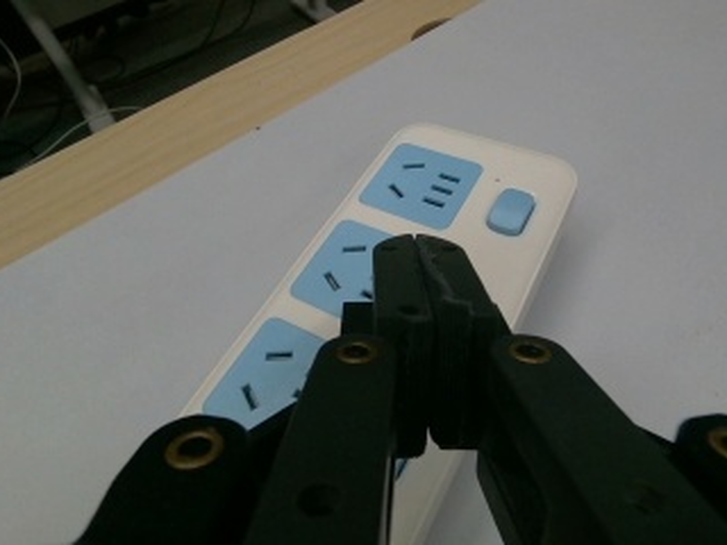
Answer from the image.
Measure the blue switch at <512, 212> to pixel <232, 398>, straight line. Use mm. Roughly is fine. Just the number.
103
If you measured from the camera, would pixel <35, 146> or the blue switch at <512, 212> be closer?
blue switch at <512, 212>
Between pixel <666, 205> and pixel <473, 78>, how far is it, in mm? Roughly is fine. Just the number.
115
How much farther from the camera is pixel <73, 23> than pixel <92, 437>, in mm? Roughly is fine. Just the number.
1160
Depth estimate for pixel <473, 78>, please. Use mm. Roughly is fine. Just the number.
254
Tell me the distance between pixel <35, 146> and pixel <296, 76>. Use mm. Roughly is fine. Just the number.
1236
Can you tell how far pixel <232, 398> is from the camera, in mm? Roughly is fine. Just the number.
137
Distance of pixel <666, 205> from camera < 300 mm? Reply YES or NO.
YES
